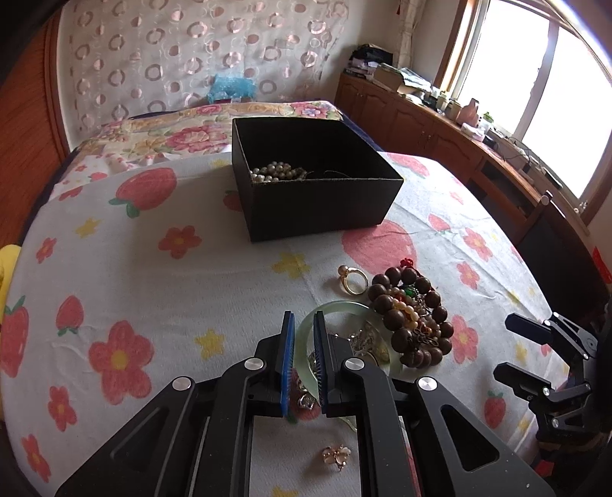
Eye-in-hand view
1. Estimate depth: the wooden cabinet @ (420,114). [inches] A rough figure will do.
The camera is 46 in from the wooden cabinet @ (420,114).
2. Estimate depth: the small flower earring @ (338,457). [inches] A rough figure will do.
The camera is 4 in from the small flower earring @ (338,457).
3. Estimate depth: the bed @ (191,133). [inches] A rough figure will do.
The camera is 33 in from the bed @ (191,133).
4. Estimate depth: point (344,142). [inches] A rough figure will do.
The camera is 10 in from point (344,142).
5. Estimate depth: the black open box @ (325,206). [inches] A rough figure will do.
The camera is 7 in from the black open box @ (325,206).
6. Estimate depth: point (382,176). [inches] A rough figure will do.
The camera is 8 in from point (382,176).
